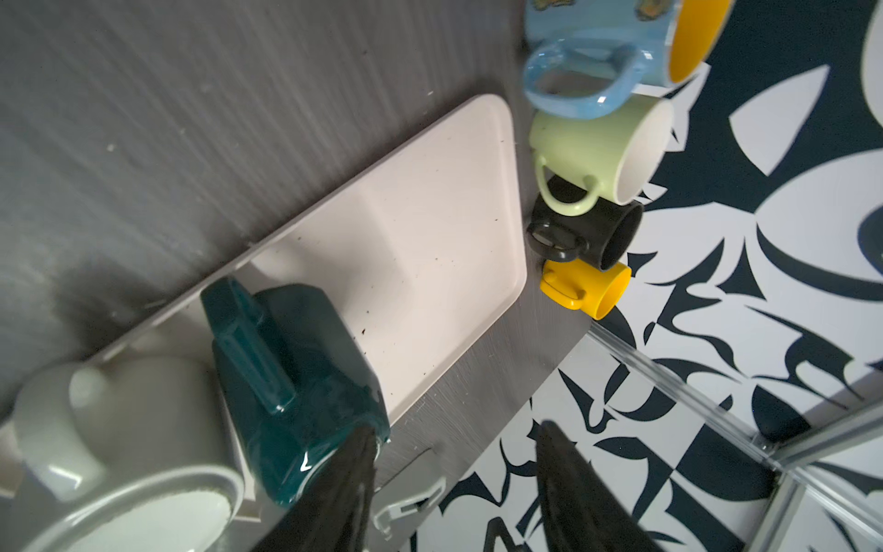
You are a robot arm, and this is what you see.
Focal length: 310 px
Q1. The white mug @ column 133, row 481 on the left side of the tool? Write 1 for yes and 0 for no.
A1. 1

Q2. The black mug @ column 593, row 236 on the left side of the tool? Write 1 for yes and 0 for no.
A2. 0

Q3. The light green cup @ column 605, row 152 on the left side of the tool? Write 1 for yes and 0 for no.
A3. 0

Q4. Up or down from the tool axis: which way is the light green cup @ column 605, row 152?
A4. Up.

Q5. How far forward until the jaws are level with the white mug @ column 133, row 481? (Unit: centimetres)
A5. Around 2.0 centimetres.

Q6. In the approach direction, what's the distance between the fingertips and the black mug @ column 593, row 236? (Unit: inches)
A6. Around 9.7 inches.

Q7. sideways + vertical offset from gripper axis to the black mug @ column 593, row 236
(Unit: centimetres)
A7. Right 15.4 centimetres, down 3.7 centimetres.

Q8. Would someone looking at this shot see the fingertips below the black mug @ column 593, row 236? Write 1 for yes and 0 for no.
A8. 1.

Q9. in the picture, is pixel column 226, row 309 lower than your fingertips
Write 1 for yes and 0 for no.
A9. 0.

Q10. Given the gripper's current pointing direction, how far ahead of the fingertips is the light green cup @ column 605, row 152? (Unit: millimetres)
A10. Around 199 millimetres.

